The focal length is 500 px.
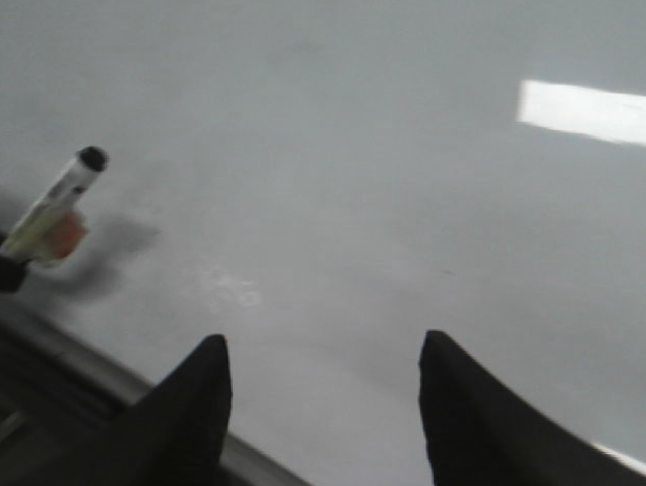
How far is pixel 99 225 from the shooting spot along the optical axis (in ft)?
1.287

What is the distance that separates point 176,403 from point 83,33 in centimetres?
44.4

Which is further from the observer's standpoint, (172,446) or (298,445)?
(298,445)

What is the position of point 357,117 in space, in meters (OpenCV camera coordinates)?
(0.021, -0.079, 0.315)

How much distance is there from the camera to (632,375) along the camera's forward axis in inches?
9.26

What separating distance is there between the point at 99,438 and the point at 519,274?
0.756 feet

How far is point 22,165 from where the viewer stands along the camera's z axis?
1.457 ft

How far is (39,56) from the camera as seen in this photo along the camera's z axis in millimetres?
454

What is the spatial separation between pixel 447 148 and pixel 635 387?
5.94 inches

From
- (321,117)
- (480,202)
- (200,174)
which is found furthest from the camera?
(200,174)

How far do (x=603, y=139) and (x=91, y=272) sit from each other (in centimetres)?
35.2

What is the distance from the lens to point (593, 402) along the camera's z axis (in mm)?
240

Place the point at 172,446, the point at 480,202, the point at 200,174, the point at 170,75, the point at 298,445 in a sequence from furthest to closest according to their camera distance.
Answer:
the point at 170,75 > the point at 200,174 > the point at 298,445 > the point at 480,202 > the point at 172,446

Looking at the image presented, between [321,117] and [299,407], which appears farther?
[321,117]

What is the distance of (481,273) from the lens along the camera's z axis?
27.0 centimetres

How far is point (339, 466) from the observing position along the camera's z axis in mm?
287

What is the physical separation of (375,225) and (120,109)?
239 mm

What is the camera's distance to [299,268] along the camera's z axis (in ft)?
1.035

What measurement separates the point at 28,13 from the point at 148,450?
526 mm

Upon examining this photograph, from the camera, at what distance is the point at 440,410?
100 millimetres

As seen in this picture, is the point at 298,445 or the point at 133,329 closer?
the point at 298,445

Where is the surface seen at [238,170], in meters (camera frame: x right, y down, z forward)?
(-0.058, -0.050, 0.347)

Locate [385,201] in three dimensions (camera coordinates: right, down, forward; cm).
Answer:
(3.7, -2.5, 29.9)
